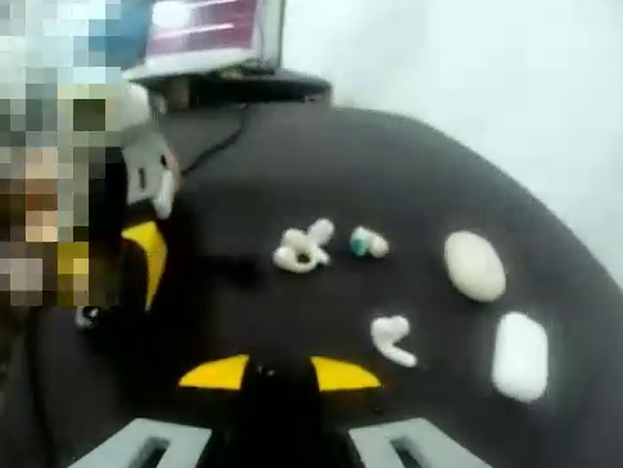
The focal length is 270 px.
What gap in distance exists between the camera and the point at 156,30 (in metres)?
0.552

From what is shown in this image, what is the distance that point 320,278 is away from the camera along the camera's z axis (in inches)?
6.85

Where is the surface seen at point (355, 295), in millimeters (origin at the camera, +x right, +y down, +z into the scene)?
(28, 38, 166)

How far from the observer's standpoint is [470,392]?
0.114 m

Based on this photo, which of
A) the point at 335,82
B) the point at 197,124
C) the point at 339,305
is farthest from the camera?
the point at 335,82

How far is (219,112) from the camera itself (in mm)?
516

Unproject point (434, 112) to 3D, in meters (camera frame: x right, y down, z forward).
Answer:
(0.344, -0.326, 0.637)

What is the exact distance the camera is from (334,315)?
15.2cm

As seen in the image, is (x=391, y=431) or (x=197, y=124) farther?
(x=197, y=124)

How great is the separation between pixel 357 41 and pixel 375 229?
100.5 centimetres

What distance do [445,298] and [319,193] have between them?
15.3cm

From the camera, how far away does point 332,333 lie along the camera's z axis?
14.2 cm

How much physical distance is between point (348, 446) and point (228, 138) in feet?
1.328

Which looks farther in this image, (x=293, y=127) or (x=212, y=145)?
(x=293, y=127)

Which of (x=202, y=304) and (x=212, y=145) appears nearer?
(x=202, y=304)

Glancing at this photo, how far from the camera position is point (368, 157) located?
366mm

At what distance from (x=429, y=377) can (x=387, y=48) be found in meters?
0.940

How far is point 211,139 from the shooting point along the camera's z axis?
0.368 m

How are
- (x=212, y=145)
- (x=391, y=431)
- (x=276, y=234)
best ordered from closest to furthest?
(x=391, y=431) < (x=276, y=234) < (x=212, y=145)

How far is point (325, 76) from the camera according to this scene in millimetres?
1234

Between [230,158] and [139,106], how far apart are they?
0.168 m

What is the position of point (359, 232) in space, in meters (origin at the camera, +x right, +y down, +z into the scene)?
(0.035, -0.001, 0.196)

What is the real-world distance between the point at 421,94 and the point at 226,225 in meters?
0.712
